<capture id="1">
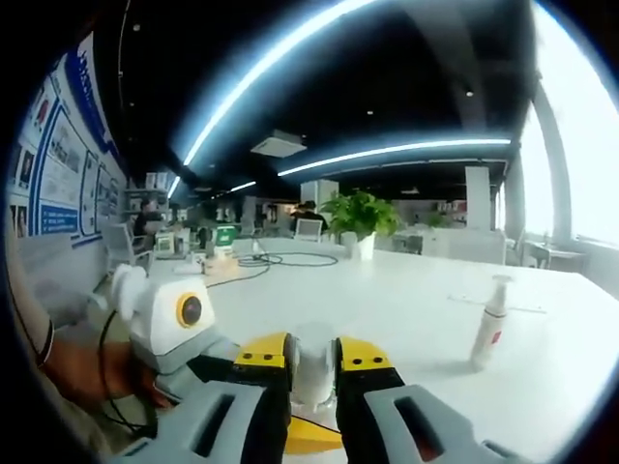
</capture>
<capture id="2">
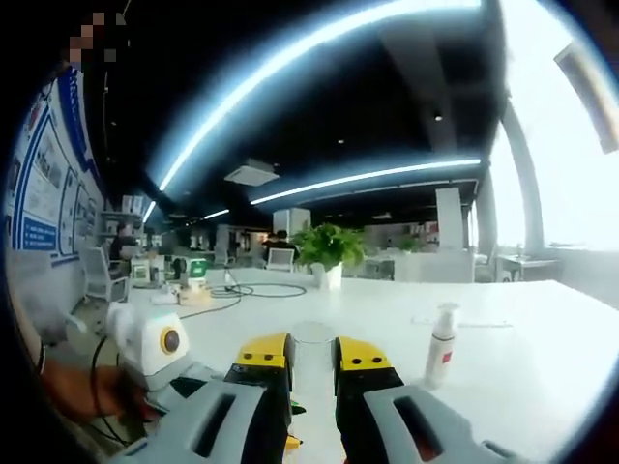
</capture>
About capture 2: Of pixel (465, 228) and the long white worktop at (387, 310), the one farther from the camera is pixel (465, 228).
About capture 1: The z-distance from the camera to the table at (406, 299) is 434 mm.
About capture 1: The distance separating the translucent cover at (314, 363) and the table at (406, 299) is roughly 408 mm.
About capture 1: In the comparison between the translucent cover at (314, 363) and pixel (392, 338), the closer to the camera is the translucent cover at (314, 363).
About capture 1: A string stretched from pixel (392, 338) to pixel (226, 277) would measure 520 mm.
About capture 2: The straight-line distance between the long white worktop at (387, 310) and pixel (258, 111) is 2657 mm.
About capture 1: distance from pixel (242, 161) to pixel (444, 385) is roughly 4997 mm
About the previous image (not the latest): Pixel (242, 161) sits 4349 mm from the camera.
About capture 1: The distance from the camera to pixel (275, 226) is 4950 mm.
